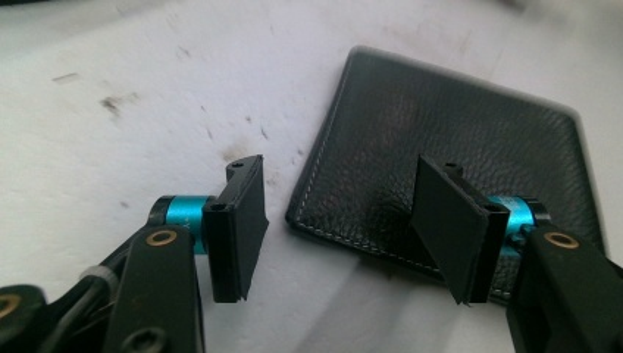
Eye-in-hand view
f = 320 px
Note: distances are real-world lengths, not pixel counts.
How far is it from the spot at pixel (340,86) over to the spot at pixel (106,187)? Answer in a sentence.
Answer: It comes to 10.3 cm.
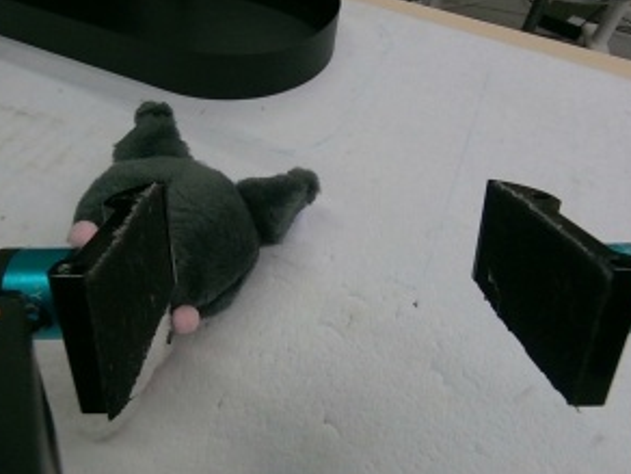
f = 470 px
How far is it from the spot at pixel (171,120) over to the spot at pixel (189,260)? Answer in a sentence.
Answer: It comes to 7.9 cm.
